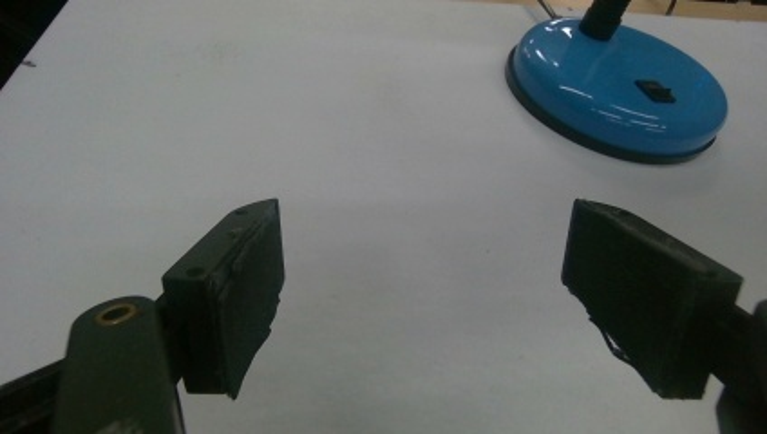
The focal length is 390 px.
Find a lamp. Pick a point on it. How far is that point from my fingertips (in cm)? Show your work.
Where the fingertips would meet: at (418, 224), depth ≈ 11.2 cm
Lamp: at (624, 89), depth ≈ 23.8 cm
Forward = object depth - fingertip depth = 23.8 - 11.2 = 12.6 cm
Right of the fingertips ≈ 13.7 cm
Down from the fingertips ≈ -8.0 cm
Straight-line distance = sqrt(forward^2 + right^2 + down^2) = sqrt(12.6^2 + 13.7^2 + (-8.0)^2) = 20.3 cm
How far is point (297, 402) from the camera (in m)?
0.12
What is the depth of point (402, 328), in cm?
14.7
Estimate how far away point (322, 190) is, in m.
0.18
